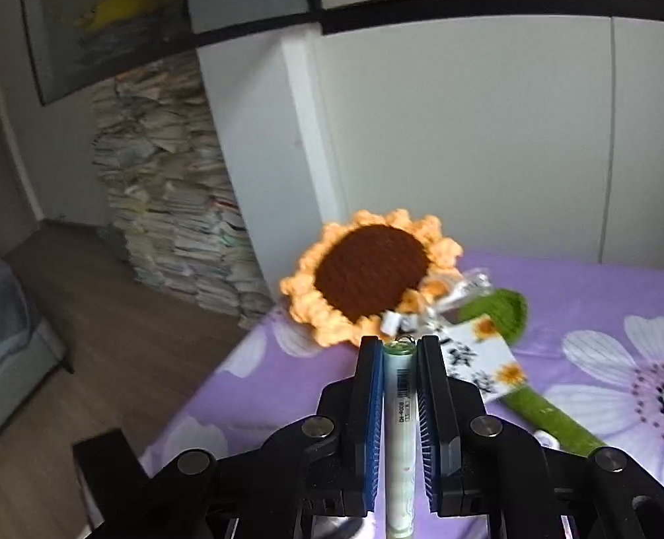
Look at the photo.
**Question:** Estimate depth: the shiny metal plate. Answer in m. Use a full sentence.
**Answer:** I can't see the shiny metal plate here.

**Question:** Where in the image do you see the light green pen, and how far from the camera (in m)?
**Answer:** (x=398, y=452), 0.118 m

